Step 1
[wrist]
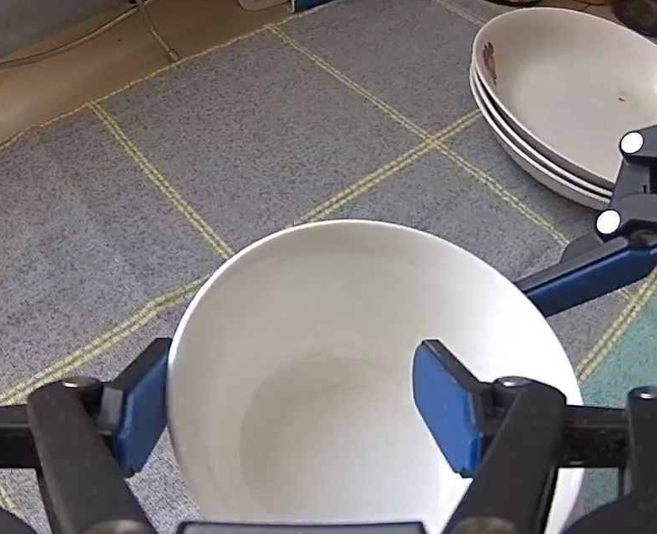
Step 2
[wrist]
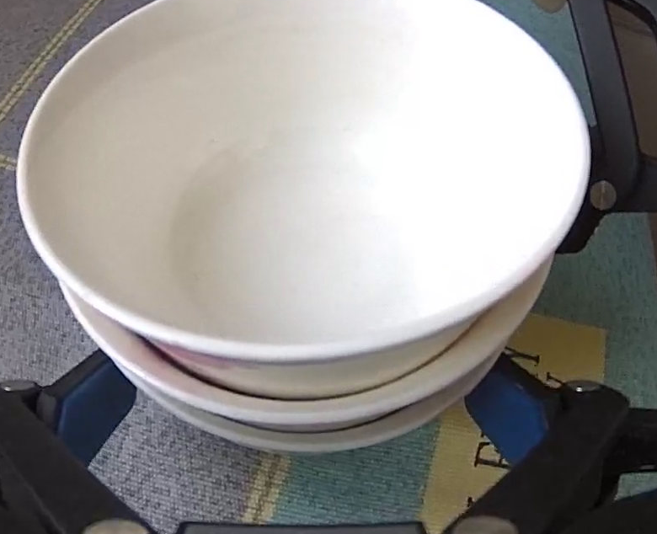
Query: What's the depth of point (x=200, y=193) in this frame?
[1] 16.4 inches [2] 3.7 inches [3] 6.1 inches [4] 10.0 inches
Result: 3
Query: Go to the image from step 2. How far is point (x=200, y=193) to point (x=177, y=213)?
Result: 0.3 inches.
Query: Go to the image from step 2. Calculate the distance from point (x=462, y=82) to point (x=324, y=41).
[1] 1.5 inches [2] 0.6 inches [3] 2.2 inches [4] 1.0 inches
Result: 1
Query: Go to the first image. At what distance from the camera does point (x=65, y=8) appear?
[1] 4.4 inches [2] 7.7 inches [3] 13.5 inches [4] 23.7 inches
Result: 3
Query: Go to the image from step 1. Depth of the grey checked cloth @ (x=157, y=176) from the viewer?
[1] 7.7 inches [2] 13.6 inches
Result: 2
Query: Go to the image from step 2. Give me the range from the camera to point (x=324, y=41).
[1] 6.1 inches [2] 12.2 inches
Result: 1
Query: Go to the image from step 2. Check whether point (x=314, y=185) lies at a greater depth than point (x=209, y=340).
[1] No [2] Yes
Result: 2
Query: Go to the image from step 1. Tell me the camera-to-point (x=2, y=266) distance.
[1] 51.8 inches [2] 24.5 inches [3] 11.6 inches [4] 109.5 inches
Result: 3
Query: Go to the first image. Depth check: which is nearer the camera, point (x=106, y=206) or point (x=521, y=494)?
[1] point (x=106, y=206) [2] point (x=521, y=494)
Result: 2
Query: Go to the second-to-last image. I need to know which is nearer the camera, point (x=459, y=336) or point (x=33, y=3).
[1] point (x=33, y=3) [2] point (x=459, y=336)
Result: 2
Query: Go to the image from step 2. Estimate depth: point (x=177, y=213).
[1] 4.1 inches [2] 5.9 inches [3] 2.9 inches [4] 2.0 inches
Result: 2
